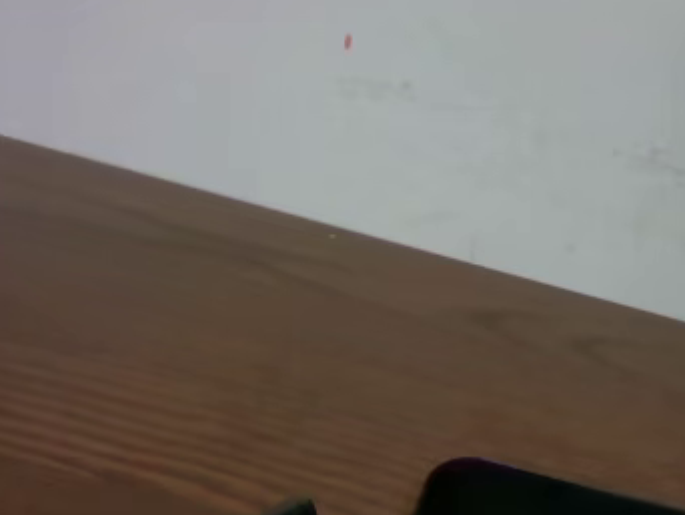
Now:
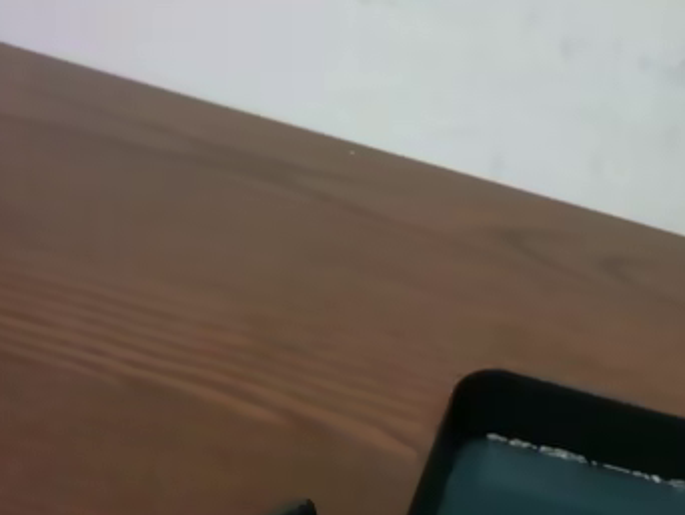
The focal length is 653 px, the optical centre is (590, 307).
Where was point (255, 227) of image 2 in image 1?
[235, 313]
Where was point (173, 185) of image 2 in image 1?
[155, 271]
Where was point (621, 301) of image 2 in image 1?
[595, 381]
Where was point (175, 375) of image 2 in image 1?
[148, 467]
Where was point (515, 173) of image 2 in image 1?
[492, 255]
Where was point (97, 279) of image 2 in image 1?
[74, 369]
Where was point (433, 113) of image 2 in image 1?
[413, 198]
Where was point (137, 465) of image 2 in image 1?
out of view
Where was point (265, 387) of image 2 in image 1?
[239, 477]
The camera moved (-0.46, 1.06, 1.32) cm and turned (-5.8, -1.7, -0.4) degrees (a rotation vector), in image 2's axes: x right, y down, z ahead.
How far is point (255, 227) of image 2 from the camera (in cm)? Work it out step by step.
In image 1: (235, 313)
Lens distortion: small
Corrected for the turn = (235, 313) rotated by (5.8, 1.7, 0.4) degrees = (258, 245)
Shift in y = 245 - 227 = 18 px
Pixels from centre = 245 - 307 = -62 px
Depth = (focal length * move down - pixels from centre * move ahead) / shift = (653 * 1.06 - (-62) * 1.32) / 18 = (692.18 - (-81.84)) / 18 = 774.02 / 18 = 43.0 cm
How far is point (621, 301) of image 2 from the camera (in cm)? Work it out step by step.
In image 1: (595, 381)
Lens distortion: small
Corrected for the turn = (595, 381) rotated by (5.8, 1.7, 0.4) degrees = (614, 315)
Shift in y = 315 - 301 = 14 px
Pixels from centre = 315 - 307 = 8 px
Depth = (focal length * move down - pixels from centre * move ahead) / shift = (653 * 1.06 - 8 * 1.32) / 14 = (692.18 - 10.56) / 14 = 681.62 / 14 = 48.7 cm
